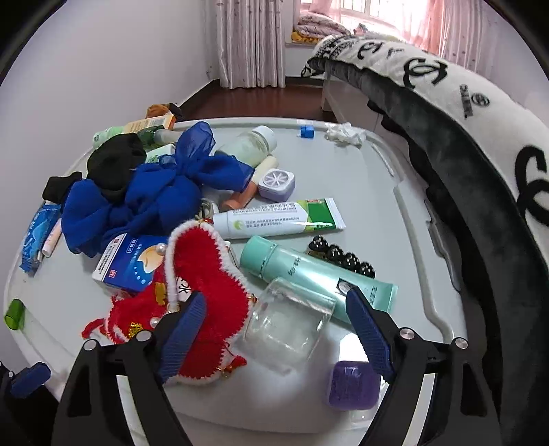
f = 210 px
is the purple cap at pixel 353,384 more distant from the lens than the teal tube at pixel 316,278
no
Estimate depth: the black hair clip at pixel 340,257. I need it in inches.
Around 6.3 inches.
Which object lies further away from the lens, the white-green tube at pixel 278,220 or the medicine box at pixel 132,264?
The white-green tube is the more distant one.
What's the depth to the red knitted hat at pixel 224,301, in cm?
I'd estimate 12.2 centimetres.
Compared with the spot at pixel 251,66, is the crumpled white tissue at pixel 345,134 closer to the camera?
yes
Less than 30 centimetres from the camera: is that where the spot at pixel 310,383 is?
yes
